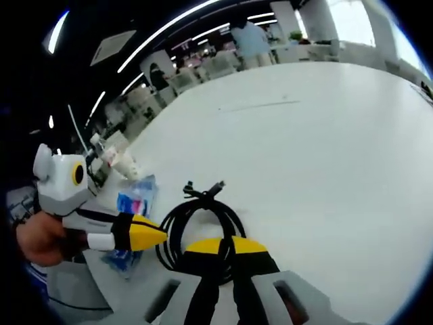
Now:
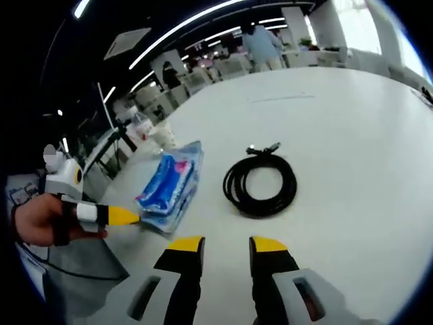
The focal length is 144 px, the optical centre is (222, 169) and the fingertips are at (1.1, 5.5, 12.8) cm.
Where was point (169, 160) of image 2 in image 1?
[124, 201]
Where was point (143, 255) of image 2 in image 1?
[117, 293]
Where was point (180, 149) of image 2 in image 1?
[138, 183]
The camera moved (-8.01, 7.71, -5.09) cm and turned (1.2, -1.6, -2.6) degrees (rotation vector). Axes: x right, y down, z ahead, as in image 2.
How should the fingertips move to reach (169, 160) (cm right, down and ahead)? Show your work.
Same point in image 1: (124, 201)
Lens distortion: too large to triangulate
Depth ≈ 28.9 cm
Right of the camera ≈ -11.2 cm
Down from the camera ≈ -1.8 cm
Offset = (right, down, depth) - fingertips = (-11.2, -1.8, 28.9) - (1.1, 5.5, 12.8) = (-12.3, -7.3, 16.1) cm
Is that point where the fingertips would close? no
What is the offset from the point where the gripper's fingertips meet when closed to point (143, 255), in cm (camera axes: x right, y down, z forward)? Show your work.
Same point in image 1: (117, 293)
Lens distortion: too large to triangulate
Depth ≈ 19.1 cm
Right of the camera ≈ -14.0 cm
Down from the camera ≈ 15.2 cm
Offset = (right, down, depth) - fingertips = (-14.0, 15.2, 19.1) - (1.1, 5.5, 12.8) = (-15.1, 9.7, 6.3) cm
Is that point where the fingertips would close? no
